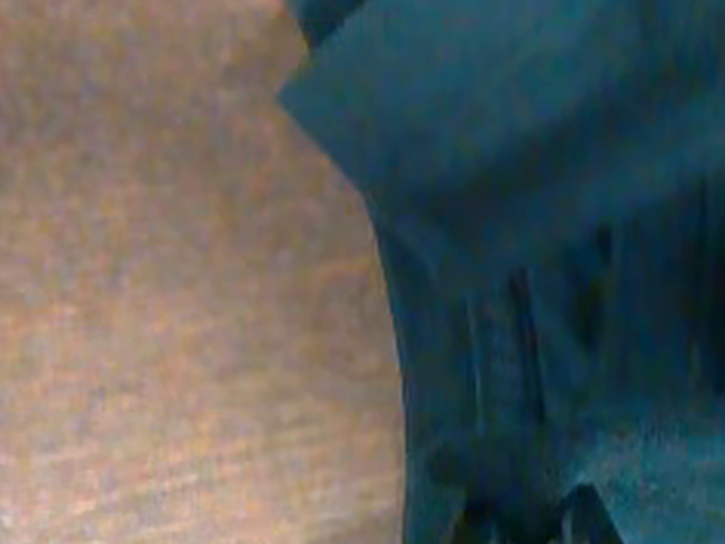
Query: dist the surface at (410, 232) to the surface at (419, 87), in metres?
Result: Roughly 0.025 metres in a straight line.
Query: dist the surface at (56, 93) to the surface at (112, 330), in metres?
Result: Roughly 0.042 metres in a straight line.
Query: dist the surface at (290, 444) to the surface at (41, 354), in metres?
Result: Roughly 0.045 metres in a straight line.
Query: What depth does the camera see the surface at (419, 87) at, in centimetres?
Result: 17.1 centimetres or so.
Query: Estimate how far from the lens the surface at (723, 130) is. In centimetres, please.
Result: Somewhere near 16.6 centimetres.
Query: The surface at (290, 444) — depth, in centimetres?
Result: 18.3 centimetres, roughly.
